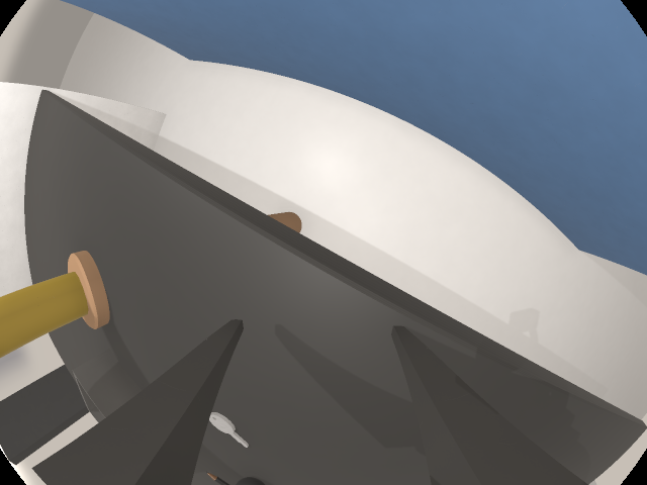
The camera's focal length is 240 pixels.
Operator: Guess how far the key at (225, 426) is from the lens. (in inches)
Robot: The depth is 5.9 inches.
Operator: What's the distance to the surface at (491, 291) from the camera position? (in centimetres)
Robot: 66.9 centimetres.
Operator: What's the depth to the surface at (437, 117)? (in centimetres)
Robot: Estimated at 50.1 centimetres.
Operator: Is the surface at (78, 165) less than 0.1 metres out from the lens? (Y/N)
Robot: N
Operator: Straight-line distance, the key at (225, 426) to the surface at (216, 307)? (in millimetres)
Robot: Close to 125 millimetres.
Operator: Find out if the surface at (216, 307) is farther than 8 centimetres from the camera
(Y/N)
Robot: Y
